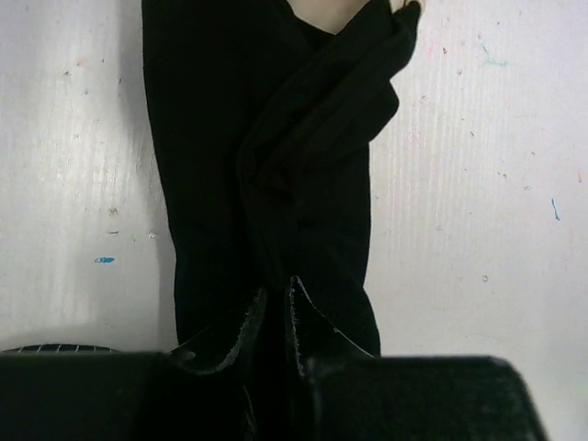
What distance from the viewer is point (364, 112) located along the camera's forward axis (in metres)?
0.17

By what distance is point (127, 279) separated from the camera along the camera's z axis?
0.442ft

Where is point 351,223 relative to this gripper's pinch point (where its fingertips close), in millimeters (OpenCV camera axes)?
(33, -24, 24)

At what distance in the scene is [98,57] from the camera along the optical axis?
0.13 metres

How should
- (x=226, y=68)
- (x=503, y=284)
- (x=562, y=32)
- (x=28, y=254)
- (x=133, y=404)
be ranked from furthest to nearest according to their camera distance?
(x=562, y=32) > (x=503, y=284) > (x=226, y=68) > (x=28, y=254) > (x=133, y=404)

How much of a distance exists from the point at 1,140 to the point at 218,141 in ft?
0.24

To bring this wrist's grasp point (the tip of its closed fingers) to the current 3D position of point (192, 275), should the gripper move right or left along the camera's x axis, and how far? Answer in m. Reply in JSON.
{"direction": "left", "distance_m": 0.034}

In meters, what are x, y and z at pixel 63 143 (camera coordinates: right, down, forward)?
(-0.085, -0.029, 0.127)

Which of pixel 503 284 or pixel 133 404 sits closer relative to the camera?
pixel 133 404

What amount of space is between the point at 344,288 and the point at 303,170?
0.188 feet

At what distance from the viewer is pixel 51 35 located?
4.99 inches

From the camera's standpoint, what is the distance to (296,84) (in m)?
0.16

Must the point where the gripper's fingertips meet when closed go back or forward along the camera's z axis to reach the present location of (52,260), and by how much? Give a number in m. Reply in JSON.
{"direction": "back", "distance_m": 0.023}

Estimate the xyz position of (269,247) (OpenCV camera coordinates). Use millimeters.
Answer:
(-13, 10, 149)

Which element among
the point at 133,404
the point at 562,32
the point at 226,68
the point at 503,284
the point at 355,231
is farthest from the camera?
the point at 562,32

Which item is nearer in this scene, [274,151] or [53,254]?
[53,254]

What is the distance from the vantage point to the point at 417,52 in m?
0.20

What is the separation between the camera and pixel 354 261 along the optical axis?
17.3cm

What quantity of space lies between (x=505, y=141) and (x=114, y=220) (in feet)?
0.73

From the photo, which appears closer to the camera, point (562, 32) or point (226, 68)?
point (226, 68)

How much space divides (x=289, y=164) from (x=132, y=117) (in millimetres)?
65

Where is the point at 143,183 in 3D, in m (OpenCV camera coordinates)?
(-0.060, -0.016, 0.138)

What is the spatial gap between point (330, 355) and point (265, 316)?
34 millimetres

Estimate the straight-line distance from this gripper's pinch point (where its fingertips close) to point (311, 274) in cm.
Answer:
1.8

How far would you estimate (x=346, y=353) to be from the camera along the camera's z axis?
0.07 metres

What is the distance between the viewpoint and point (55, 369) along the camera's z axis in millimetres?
33

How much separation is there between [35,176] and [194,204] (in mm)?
54
